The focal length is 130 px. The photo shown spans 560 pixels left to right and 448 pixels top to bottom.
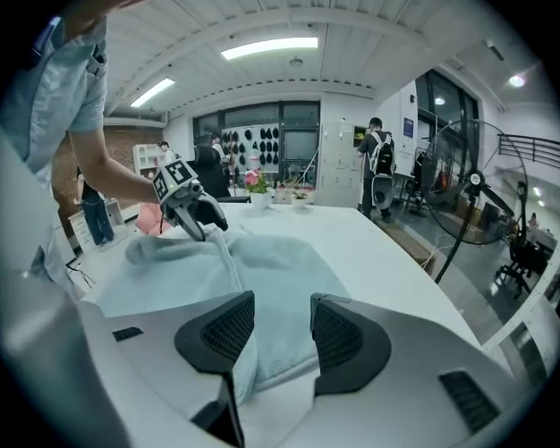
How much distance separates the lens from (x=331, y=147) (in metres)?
2.308

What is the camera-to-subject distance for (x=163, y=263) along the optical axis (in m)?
0.222

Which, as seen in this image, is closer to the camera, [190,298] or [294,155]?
[190,298]

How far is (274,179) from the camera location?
11.263ft

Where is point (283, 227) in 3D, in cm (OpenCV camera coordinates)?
(0.9, 1.1, 40.1)

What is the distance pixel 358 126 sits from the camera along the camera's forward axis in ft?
6.698

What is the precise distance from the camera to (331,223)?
0.436 metres

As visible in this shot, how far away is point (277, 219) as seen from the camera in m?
0.457

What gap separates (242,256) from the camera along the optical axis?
261mm

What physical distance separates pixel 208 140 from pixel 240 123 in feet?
3.473

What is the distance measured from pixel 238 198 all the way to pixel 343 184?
92.55 inches

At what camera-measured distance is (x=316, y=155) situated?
9.621 feet

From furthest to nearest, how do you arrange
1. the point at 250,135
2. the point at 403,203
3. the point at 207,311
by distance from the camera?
1. the point at 250,135
2. the point at 403,203
3. the point at 207,311

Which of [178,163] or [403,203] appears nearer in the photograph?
[178,163]

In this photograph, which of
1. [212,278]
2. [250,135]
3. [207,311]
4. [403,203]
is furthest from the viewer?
[250,135]

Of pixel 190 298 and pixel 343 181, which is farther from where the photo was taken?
pixel 343 181

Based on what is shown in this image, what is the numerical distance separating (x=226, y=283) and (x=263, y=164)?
360.5 centimetres

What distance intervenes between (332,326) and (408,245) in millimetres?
1919

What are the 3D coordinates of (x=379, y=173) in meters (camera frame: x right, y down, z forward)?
(1.332, -0.695, 1.516)

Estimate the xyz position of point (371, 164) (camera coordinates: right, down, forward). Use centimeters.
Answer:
(122.1, -81.3, 152.9)

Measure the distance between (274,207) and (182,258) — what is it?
397 millimetres

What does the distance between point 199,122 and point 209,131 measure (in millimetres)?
537

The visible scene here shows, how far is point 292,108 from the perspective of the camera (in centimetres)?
271.0
